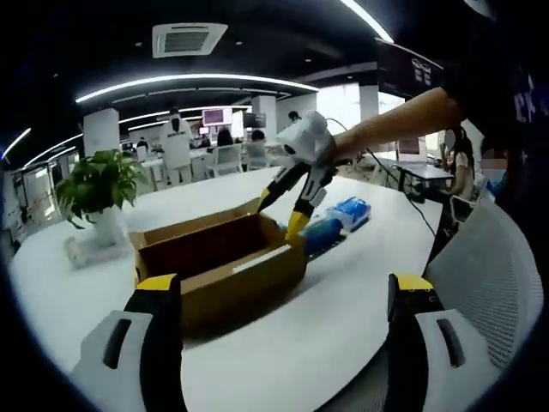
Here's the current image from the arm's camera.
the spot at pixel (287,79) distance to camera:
4.63m
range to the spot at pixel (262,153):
3.14m
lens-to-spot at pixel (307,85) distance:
5.03m
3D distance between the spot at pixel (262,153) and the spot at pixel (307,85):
3.61m
